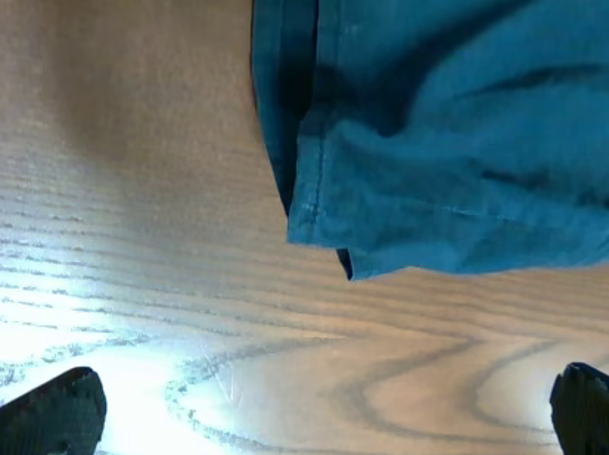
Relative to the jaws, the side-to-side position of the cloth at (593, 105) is 18.2 cm right.
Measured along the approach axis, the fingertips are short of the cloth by 26.0 cm.
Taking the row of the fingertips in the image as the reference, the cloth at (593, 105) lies above it.
